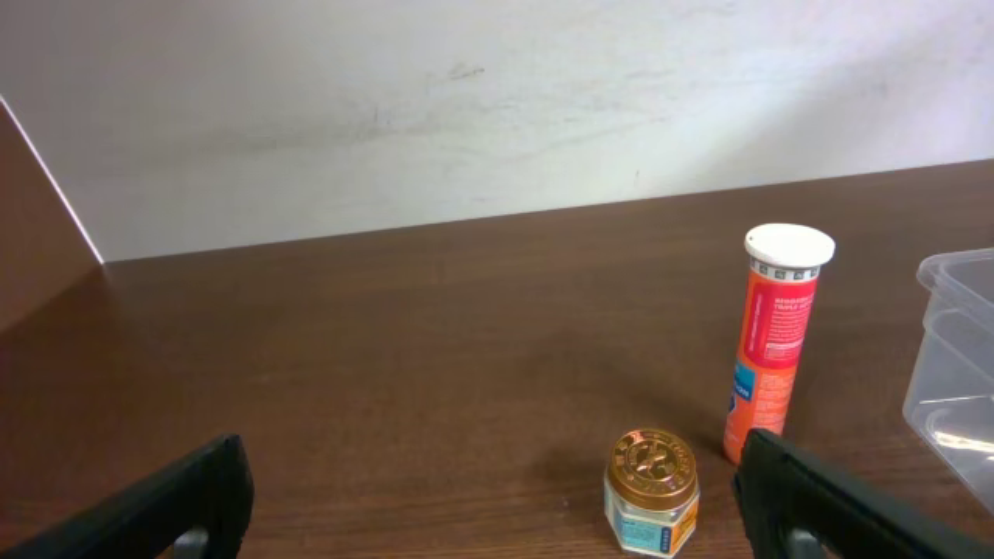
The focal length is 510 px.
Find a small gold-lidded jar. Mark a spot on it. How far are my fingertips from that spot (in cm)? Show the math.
Where the fingertips would meet: pixel (494, 459), depth ≈ 9.5 cm
Small gold-lidded jar: pixel (649, 475), depth ≈ 22.1 cm
Forward = object depth − fingertip depth = 22.1 − 9.5 = 12.6 cm
Right of the fingertips ≈ 6.7 cm
Down from the fingertips ≈ 5.2 cm
Distance = √(forward² + right² + down²) = √(12.6² + 6.7² + 5.2²) = 15.2 cm
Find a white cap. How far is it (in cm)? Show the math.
Pixel: (785, 246)
Edge pixels: (746, 246), (834, 246)
Apparent size = 834 − 746 = 88 px
Real size ≈ 3.7 cm
Distance = focal length × real size / apparent size = 510 × 3.7 / 88 = 21.4 cm
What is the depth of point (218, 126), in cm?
59.3
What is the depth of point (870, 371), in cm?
32.8
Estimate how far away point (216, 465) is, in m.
0.084
